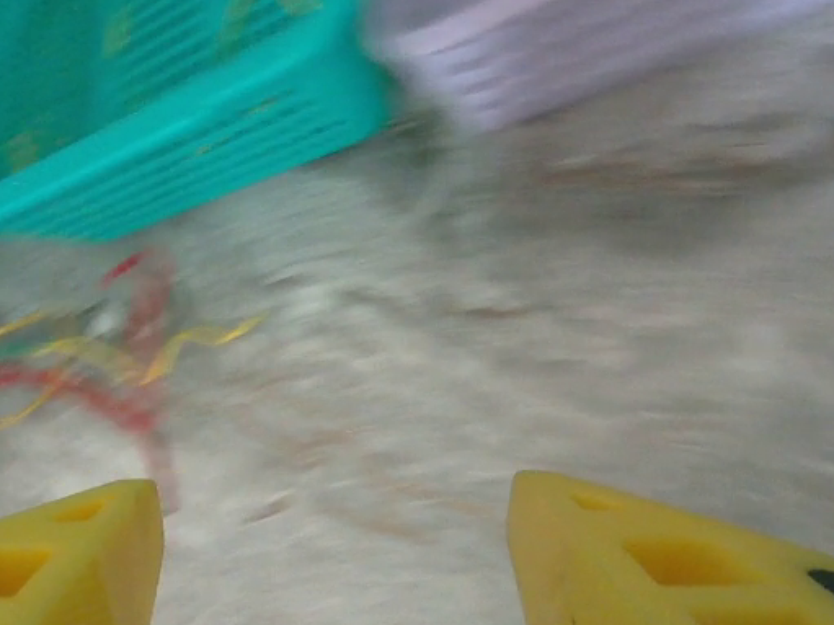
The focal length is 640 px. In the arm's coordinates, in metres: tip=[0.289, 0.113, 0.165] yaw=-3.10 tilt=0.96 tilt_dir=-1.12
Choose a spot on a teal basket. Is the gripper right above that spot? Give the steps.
Teal basket: pixel (133, 48)
Going straight down, the gripper lands at: (559, 521)
Offset right in the picture ~ -0.221 m
Offset up in the picture ~ 0.293 m
Picture right, in the arm's axes = (cos(yaw), sin(yaw)) = (cos(-3.10), sin(-3.10)) = (-0.999, -0.042)
Picture up, in the arm's axes = (-sin(yaw), cos(yaw)) = (0.042, -0.999)
Move = offset right * picture right + offset up * picture up = -0.221 * (-0.999, -0.042) + 0.293 * (0.042, -0.999) = (0.233, -0.283) m
Goal = tip + move = (0.289, 0.113) + (0.233, -0.283) = (0.522, -0.170) m
Length of the move = sqrt(0.233**2 + (-0.283)**2) = 0.367 m
Lined up (within 0.02 m)? 0.367 >= 0.02, so no
